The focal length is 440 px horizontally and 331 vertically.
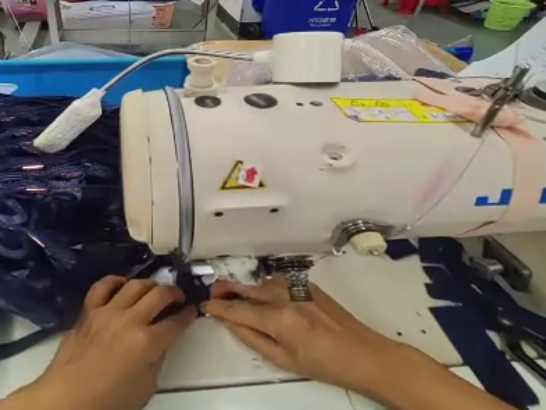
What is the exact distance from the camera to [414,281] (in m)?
0.465

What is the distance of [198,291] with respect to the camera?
0.395 meters

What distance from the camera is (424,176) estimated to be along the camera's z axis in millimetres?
237

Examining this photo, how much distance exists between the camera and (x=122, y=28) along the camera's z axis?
2048 mm

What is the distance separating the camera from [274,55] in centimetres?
26.0

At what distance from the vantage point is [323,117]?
232 mm

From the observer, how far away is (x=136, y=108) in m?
0.205

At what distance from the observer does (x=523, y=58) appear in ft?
2.398
